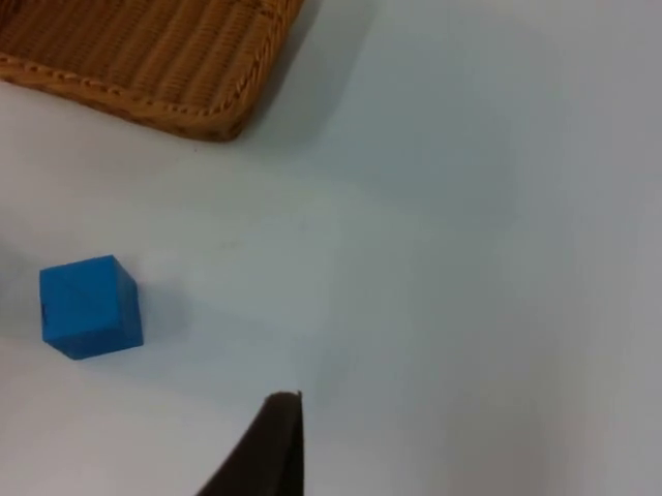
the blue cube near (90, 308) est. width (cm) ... 6.7
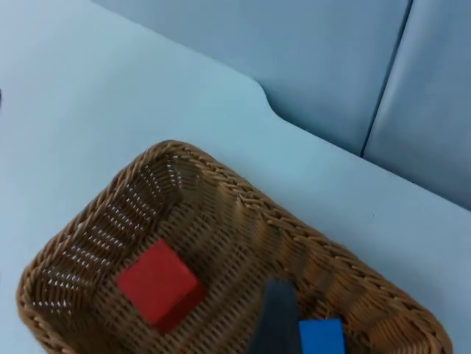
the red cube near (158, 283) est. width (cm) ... 4.9
